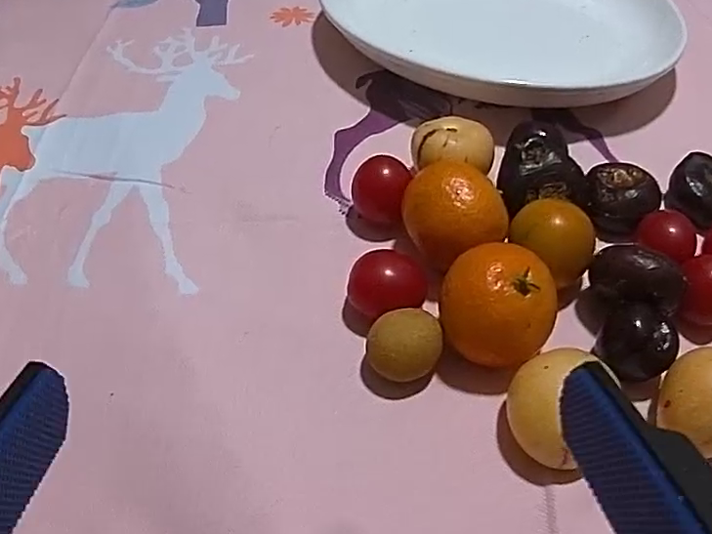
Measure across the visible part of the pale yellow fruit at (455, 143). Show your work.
Real size ≈ 4.0 cm
Edges: (411, 141), (493, 146)
Apparent size = sqrt((493 - 411)^2 + (146 - 141)^2) = 82 px
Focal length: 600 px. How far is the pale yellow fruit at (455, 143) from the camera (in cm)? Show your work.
Distance = focal length * real size / apparent size = 600 * 4.0 / 82 = 29.3 cm
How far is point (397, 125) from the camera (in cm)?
33.6
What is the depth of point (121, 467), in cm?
19.8
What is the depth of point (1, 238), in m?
0.285
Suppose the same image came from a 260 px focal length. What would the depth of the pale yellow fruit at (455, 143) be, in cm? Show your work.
Distance = focal length * real size / apparent size = 260 * 4.0 / 82 = 12.7 cm
